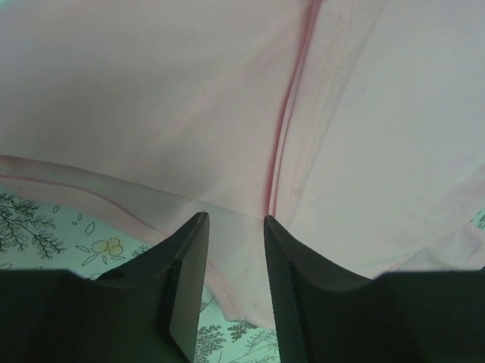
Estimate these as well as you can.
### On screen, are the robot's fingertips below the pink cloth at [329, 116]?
Yes.

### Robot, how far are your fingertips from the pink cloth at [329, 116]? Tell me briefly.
The pink cloth lies roughly 9.2 centimeters from the fingertips.

